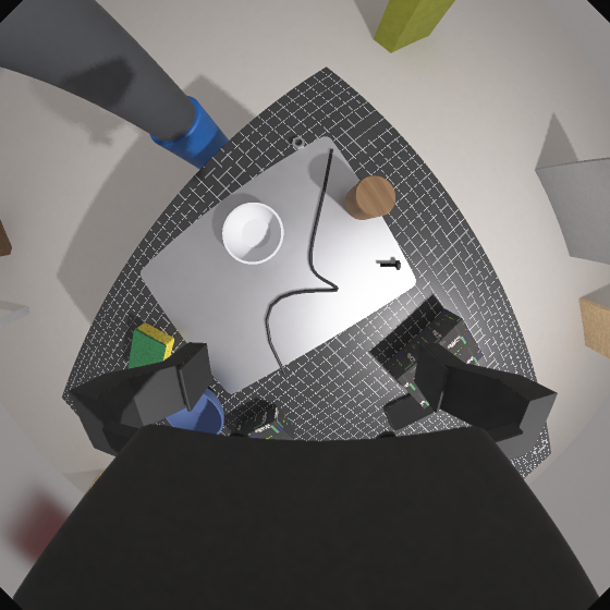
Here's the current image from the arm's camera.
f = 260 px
Q1. Find the real distance, not the image one, between the nut at x=300, y=139 and the bowl at x=253, y=233.
A1. roughly 15.0 cm

Q2. How much larger is the depth of the bowl at x=253, y=233 than that of the cylinder at x=370, y=198?
A2. roughly 7.6 cm

Q3. Nearer to camera: the bolt at x=392, y=265, or the spot at x=51, y=162?
A3. the bolt at x=392, y=265

Q4. Does the box at x=442, y=333 fall at a range of less than 16 cm from the camera? Answer yes or no.
A4. no

